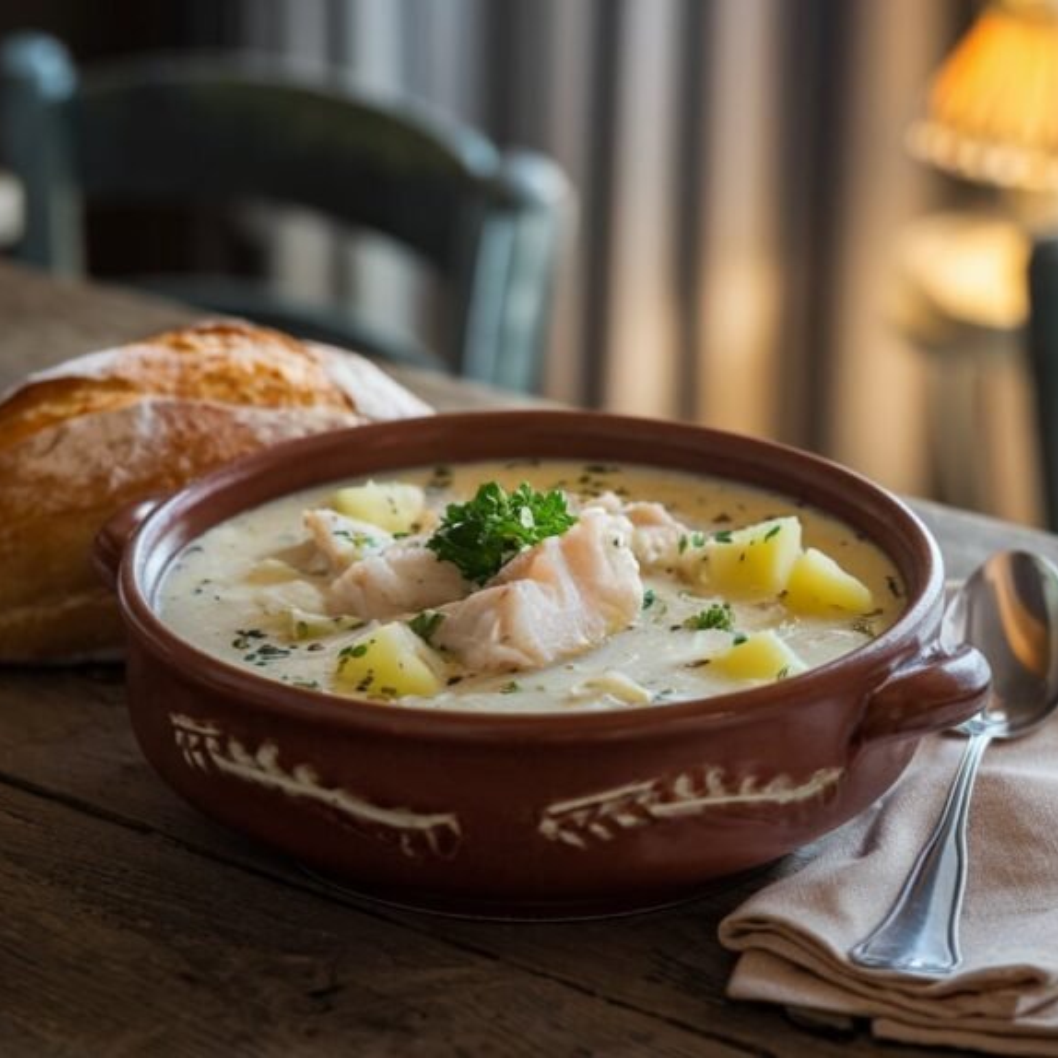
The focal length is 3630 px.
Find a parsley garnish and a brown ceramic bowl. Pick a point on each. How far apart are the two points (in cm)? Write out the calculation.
Parsley garnish: pixel (498, 528), depth ≈ 78.0 cm
Brown ceramic bowl: pixel (535, 765), depth ≈ 71.8 cm
Offset in the image plane ≈ 4.8 cm
Depth offset = 78.0 − 71.8 = 6.2 cm
Distance = √(offset in the image plane² + depth offset²) = √(4.8² + 6.2²) = 7.8 cm
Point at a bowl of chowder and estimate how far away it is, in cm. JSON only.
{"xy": [535, 653], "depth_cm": 75.5}
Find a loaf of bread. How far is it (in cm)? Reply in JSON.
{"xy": [98, 469], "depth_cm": 86.4}
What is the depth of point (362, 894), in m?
0.765
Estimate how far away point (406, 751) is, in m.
0.719
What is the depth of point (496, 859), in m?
0.730
